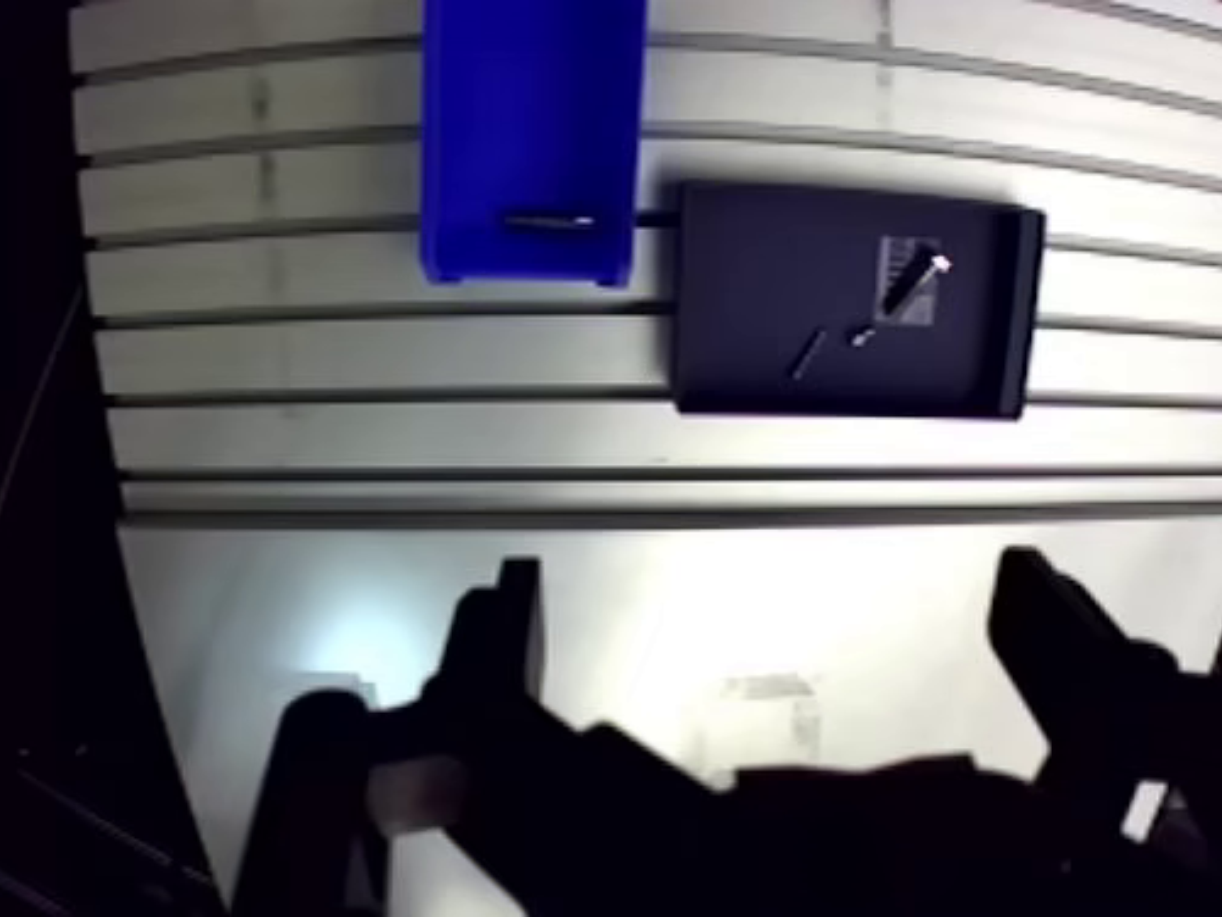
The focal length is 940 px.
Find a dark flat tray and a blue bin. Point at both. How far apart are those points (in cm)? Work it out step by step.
Dark flat tray: at (750, 267), depth ≈ 50.7 cm
Blue bin: at (462, 149), depth ≈ 47.6 cm
Difference in the image plane ≈ 16.7 cm
Depth difference = 50.7 − 47.6 = 3.1 cm
Total distance = √(difference in the image plane² + depth difference²) = √(16.7² + 3.1²) = 17.0 cm
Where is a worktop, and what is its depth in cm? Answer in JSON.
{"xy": [310, 391], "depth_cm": 53.4}
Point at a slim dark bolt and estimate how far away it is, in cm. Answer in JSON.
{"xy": [550, 223], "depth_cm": 49.0}
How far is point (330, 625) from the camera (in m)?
0.571
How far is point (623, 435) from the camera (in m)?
0.545
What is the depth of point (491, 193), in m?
0.488
